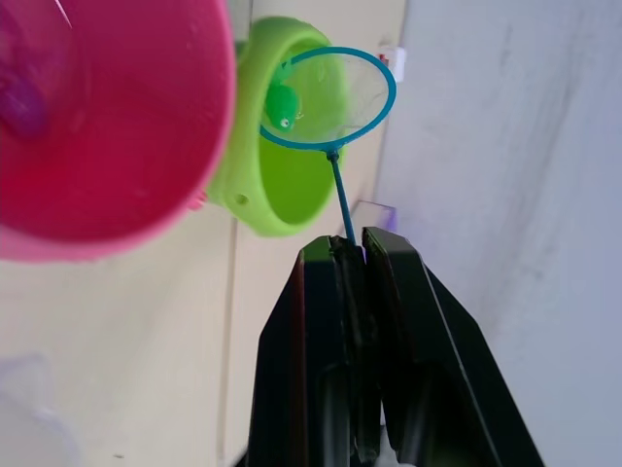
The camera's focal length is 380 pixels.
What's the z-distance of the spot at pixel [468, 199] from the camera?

66.8cm from the camera.

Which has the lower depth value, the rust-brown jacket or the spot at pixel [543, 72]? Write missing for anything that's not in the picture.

missing

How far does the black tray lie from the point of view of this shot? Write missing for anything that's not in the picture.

missing

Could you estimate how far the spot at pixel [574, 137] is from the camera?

Close to 57.3cm.

